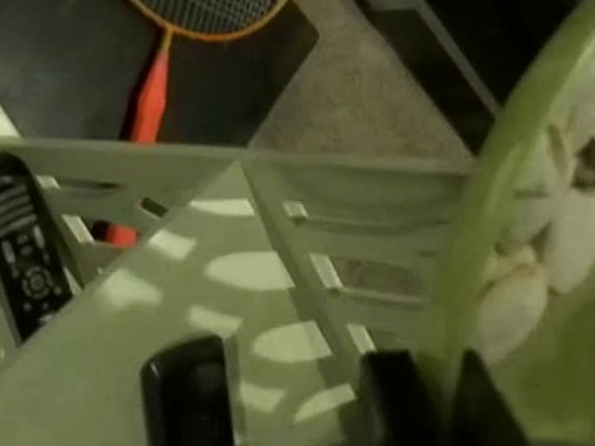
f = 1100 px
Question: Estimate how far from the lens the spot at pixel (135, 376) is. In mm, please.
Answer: Approx. 621 millimetres.

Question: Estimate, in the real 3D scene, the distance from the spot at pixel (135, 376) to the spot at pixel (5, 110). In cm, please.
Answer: Approx. 46.2 centimetres.

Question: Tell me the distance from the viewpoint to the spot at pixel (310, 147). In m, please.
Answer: Approx. 1.813 metres.

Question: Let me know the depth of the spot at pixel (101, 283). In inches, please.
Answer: Approx. 23.9 inches.

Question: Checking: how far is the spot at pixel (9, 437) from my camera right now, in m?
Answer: Approx. 0.570 metres.

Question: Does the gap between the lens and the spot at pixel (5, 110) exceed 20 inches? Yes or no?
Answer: Yes.

